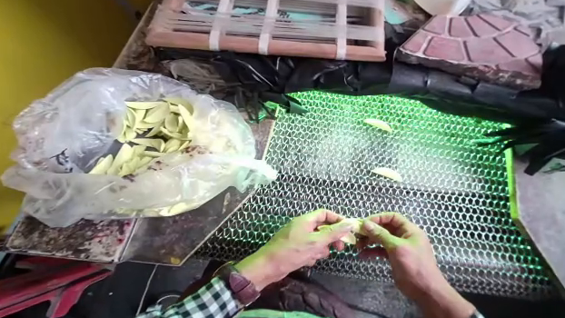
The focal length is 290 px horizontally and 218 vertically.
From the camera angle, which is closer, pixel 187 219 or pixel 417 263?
pixel 417 263

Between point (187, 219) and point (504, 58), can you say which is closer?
point (504, 58)

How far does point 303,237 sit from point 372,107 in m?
0.347

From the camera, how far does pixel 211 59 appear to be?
0.377 m

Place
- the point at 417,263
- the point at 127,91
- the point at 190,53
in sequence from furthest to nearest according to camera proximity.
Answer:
the point at 127,91
the point at 190,53
the point at 417,263

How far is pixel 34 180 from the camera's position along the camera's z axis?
0.364 meters

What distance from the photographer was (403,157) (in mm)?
503

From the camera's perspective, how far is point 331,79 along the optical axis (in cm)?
37.0

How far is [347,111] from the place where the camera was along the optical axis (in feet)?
1.742

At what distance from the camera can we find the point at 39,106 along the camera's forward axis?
0.403 m

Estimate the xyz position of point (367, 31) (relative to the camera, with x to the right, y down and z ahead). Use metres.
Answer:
(0.114, -0.224, 0.353)

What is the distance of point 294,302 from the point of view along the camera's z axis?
19.54 inches

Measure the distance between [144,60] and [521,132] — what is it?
64.7 cm

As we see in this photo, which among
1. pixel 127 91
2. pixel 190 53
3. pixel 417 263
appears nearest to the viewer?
pixel 417 263

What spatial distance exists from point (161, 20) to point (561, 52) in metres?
0.514

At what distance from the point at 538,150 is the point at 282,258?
1.373 feet

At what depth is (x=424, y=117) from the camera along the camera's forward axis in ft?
1.722

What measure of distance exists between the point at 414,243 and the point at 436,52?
32.0cm

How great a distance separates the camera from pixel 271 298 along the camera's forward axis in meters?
0.512

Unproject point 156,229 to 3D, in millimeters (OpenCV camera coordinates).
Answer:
(-180, 133, 451)

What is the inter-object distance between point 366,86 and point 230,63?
18.5 centimetres

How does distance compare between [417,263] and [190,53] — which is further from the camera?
[190,53]

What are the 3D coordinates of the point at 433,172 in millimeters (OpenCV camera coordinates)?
(274, 33, 492)
